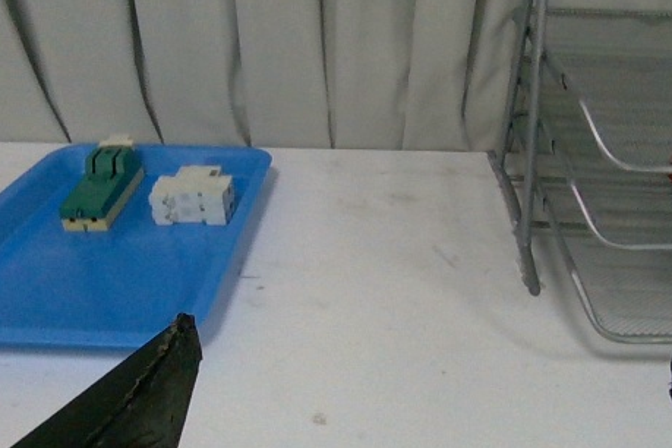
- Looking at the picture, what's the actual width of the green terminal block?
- The green terminal block: about 5.4 cm.
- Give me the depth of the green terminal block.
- Its depth is about 59.4 cm.
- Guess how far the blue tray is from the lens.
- Roughly 52.9 cm from the viewpoint.
